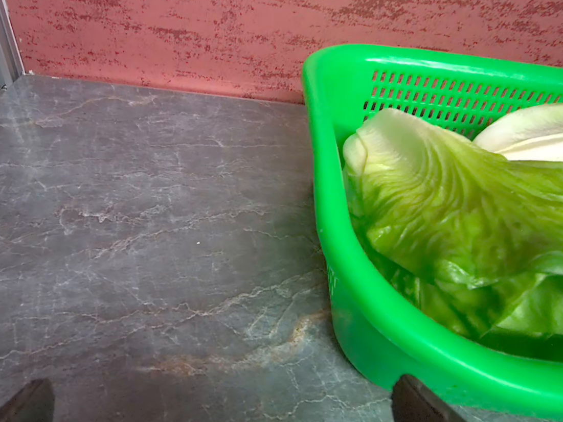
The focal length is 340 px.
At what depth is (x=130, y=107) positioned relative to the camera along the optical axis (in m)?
0.35

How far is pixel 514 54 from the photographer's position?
44.6 cm

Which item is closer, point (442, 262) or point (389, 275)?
point (442, 262)

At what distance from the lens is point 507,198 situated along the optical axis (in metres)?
0.18

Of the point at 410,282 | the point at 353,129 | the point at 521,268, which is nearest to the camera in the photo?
the point at 521,268

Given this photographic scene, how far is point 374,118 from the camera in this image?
27.1 cm

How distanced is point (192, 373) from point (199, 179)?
0.16 m

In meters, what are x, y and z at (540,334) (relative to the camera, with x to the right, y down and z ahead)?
(0.129, 0.059, 0.206)

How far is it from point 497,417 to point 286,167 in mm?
217

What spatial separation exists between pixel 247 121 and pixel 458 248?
0.26 meters

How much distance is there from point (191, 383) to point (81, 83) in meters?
0.34

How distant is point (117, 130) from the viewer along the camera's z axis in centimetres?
32.1

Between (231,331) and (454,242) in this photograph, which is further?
(231,331)

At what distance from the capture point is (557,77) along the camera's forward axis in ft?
1.07

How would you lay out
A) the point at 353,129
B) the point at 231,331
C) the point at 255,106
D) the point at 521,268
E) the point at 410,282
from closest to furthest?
the point at 521,268
the point at 410,282
the point at 231,331
the point at 353,129
the point at 255,106

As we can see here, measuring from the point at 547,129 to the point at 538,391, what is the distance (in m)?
0.21

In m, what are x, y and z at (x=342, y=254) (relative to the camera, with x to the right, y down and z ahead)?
(0.022, 0.016, 0.141)

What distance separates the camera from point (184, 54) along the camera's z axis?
40.4cm

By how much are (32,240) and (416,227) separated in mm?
243

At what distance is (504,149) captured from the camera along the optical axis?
0.867ft

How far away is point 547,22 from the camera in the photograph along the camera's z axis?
42.4 cm

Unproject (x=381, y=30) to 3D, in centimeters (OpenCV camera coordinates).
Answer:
(10.9, -19.2, 41.1)

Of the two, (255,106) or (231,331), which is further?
(255,106)
